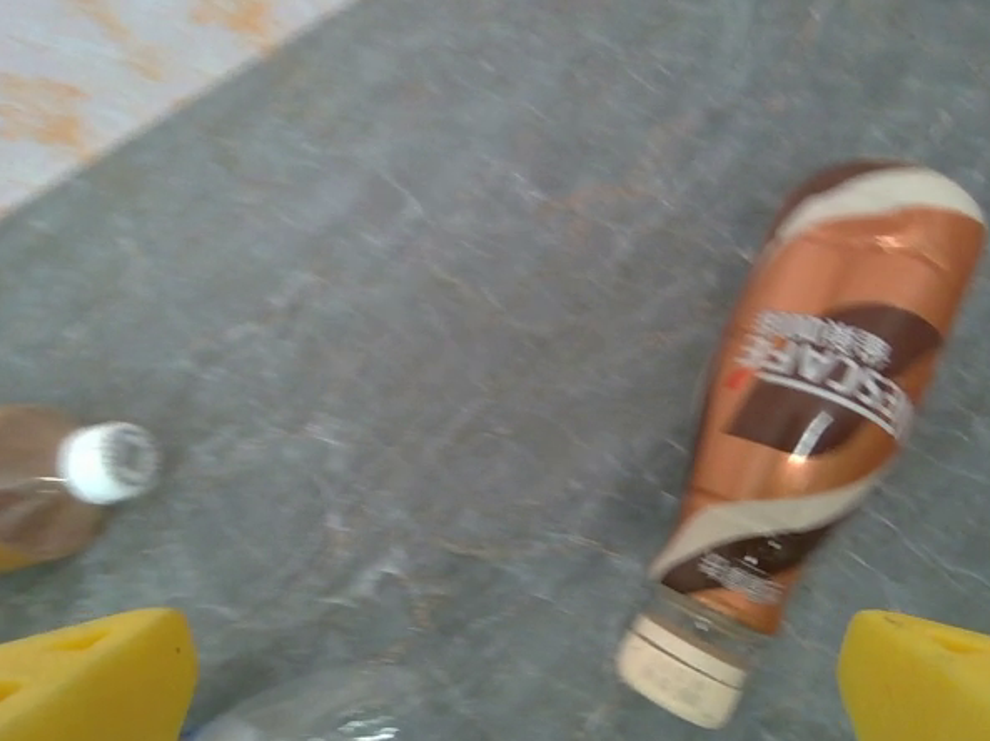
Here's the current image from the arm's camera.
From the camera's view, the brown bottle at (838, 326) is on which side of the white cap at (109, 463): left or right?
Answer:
right
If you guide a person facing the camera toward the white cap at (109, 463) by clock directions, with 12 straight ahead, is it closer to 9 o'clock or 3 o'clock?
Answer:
3 o'clock
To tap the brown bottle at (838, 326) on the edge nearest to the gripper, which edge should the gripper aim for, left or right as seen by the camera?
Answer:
left
